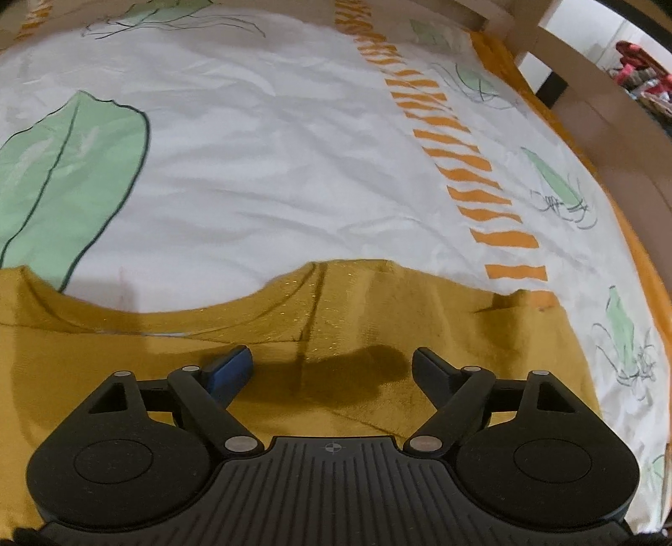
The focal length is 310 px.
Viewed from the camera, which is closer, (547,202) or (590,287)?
(590,287)

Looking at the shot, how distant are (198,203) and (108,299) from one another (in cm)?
8.0

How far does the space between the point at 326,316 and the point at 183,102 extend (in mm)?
226

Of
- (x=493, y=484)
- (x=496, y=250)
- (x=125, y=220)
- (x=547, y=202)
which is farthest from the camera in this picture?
(x=547, y=202)

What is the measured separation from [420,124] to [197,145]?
0.781 ft

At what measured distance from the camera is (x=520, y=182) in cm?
31.8

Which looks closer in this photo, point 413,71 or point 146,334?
point 146,334

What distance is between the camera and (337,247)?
0.189m

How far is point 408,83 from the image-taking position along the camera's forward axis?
0.363 m

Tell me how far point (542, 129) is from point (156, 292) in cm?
63.3

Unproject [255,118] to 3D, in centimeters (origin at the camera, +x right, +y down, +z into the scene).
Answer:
(-6.4, -13.7, 23.2)

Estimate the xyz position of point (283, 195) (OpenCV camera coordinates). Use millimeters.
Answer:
(-32, -56, 198)

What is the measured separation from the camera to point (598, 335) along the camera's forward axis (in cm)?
23.7

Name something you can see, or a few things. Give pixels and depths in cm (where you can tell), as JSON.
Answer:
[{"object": "wooden side rail", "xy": [609, 139]}, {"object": "bed sheet", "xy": [273, 139], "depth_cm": 22.4}]

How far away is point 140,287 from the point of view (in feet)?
0.469

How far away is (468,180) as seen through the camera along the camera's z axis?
0.921 feet

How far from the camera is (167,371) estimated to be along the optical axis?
124 mm

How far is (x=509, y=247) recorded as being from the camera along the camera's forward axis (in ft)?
0.816
